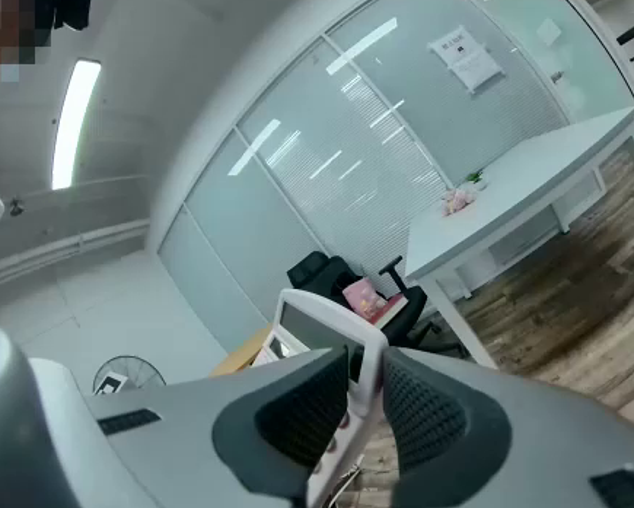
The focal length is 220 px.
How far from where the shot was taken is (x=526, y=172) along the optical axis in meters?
0.55

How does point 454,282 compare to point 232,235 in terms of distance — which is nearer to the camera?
point 454,282

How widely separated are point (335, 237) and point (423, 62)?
156.9 centimetres

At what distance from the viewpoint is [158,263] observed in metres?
2.96

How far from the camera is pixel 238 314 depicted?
2610 millimetres

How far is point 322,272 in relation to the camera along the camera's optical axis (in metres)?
1.74

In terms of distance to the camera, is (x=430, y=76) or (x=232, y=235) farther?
(x=232, y=235)

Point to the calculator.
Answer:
[317, 333]

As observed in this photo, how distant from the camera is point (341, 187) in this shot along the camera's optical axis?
5.589ft

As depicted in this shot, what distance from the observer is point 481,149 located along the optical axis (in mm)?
1198

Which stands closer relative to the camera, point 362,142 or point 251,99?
point 362,142

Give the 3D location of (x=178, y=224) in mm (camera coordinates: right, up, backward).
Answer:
(-1734, 343, -2608)

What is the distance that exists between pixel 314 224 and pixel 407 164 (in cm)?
91.1

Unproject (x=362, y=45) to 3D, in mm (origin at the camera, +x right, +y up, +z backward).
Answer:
(277, 1632, -1287)

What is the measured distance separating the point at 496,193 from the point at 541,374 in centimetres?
84.0

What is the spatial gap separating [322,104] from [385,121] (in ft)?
1.76

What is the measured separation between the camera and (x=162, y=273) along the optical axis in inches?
115.70

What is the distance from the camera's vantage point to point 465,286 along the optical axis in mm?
1504
